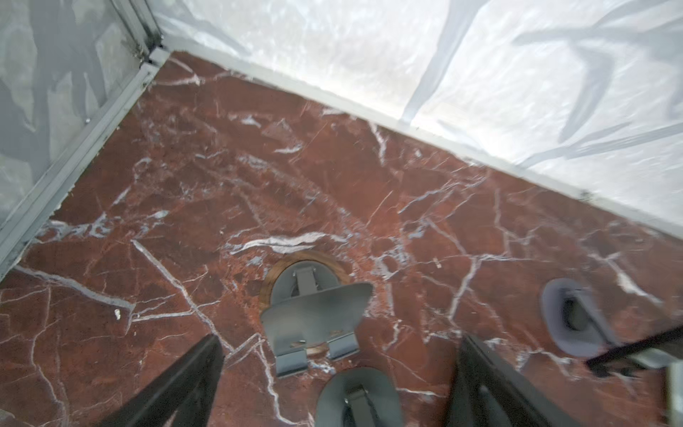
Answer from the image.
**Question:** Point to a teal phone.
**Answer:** There isn't a teal phone in this view.

**Question:** Locate an empty grey stand with one point.
**Answer:** (314, 314)

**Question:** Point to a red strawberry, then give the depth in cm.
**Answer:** There isn't a red strawberry in this view.

**Question:** Estimate depth: the surface at (59, 90). Measure in cm.
**Answer:** As far as I can tell, the surface at (59, 90) is 27.7 cm from the camera.

